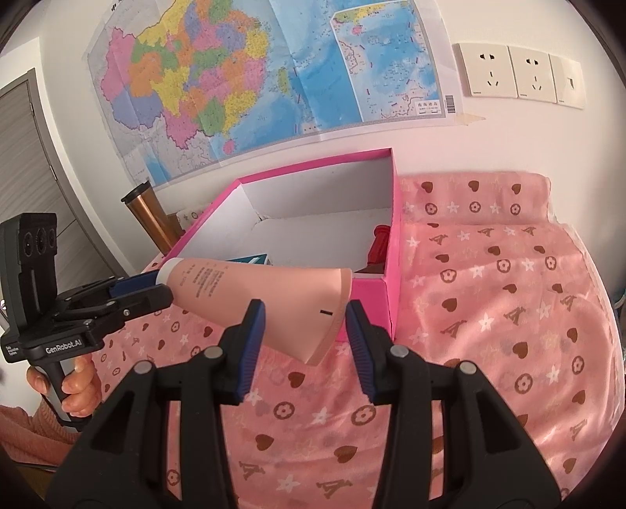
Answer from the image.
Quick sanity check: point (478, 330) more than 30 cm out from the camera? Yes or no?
no
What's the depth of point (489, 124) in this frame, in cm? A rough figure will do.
25
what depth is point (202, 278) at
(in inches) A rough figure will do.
6
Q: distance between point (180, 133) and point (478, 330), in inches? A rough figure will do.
26
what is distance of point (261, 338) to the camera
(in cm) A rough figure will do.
10
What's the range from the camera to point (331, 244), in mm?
367
